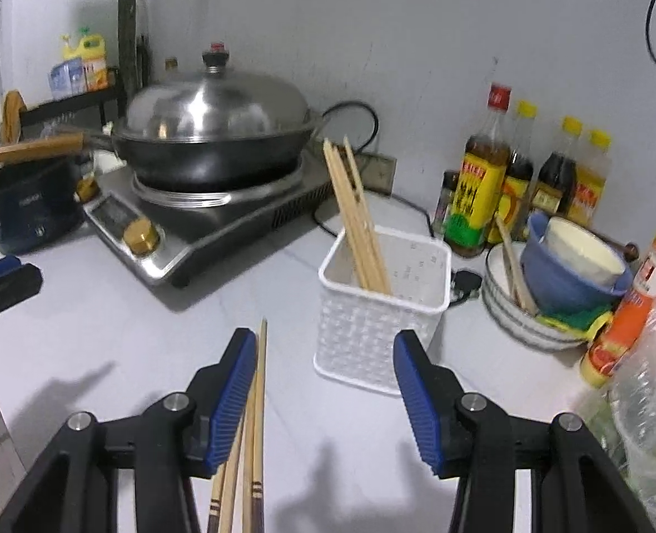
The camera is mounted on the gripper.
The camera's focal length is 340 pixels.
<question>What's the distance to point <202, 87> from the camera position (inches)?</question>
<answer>14.9</answer>
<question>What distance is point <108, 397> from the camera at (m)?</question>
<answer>0.264</answer>
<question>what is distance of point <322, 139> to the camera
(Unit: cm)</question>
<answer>69.0</answer>
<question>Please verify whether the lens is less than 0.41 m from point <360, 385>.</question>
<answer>yes</answer>
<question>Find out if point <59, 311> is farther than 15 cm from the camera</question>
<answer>yes</answer>
